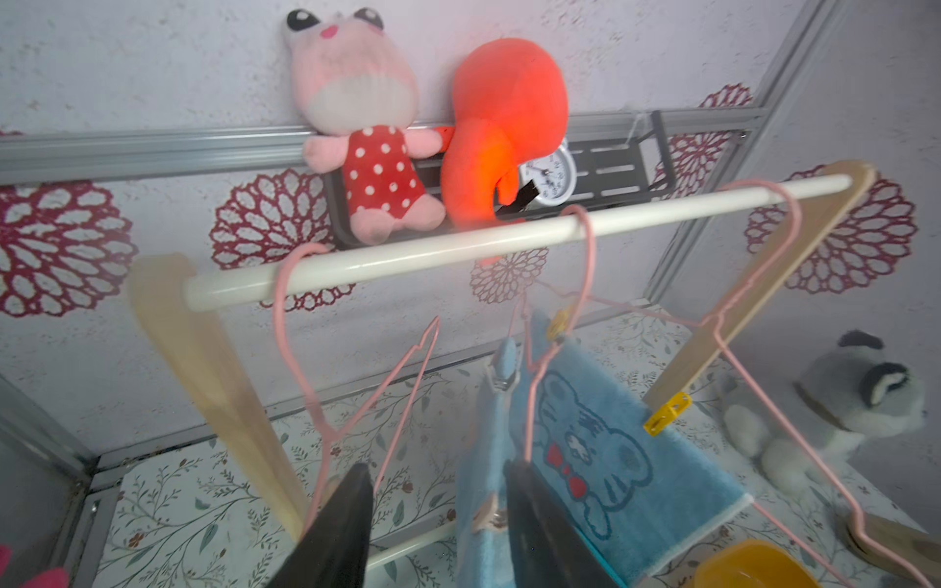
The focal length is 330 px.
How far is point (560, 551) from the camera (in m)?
0.07
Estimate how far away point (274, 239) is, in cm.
41.3
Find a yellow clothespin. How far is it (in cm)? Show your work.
Position in the image: (681, 401)
Edge pixels: (647, 432), (688, 395)
Apparent span = sqrt((688 - 647)^2 + (432 - 395)^2) = 55 px
Actual span ≈ 5.3 cm
Distance = focal length * actual span / apparent span = 330 * 5.3 / 55 = 31.8 cm
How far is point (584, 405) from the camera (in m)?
0.40
